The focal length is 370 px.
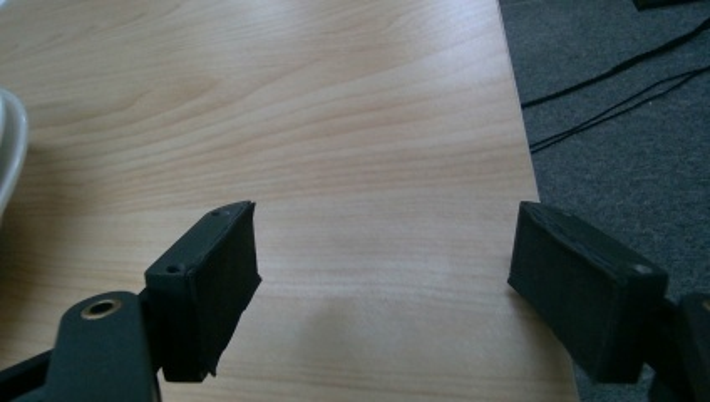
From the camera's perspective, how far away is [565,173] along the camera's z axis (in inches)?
34.65

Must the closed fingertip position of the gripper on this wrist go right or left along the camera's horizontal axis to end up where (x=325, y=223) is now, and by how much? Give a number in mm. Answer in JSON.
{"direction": "left", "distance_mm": 20}

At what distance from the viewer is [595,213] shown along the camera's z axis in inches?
32.00

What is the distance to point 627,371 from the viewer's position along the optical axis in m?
0.07

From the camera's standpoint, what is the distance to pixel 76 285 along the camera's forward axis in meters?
0.15

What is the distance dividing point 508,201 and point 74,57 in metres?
0.32

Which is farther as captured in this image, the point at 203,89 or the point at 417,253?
the point at 203,89

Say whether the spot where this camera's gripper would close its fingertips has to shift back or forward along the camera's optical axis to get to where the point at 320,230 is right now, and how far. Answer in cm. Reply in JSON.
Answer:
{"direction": "forward", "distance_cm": 2.4}

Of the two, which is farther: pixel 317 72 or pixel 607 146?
pixel 607 146

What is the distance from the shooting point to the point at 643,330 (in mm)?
63

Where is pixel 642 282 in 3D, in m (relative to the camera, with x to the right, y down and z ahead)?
(0.048, 0.014, 0.060)

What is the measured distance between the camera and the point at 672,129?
0.86m

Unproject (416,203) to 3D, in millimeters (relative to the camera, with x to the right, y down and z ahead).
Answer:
(22, 1, 131)

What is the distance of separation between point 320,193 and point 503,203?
0.07 m

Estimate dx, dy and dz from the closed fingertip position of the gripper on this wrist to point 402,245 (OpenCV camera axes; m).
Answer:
(0.008, 0.009, 0.012)

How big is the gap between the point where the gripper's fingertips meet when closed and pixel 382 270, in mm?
19

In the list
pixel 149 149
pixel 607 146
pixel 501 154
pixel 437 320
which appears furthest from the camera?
pixel 607 146

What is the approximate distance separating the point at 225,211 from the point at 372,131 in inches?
3.23

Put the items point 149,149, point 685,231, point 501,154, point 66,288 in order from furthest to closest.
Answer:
point 685,231 → point 149,149 → point 66,288 → point 501,154

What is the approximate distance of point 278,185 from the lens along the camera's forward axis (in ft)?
0.50

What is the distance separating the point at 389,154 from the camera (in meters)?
0.15

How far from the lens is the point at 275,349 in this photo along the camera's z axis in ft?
0.39

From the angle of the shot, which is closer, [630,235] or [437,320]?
[437,320]

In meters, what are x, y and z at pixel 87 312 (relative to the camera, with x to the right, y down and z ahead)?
(-0.047, 0.020, 0.064)

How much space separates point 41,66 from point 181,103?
173 millimetres

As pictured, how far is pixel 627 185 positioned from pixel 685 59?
431mm

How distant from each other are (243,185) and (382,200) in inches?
2.47
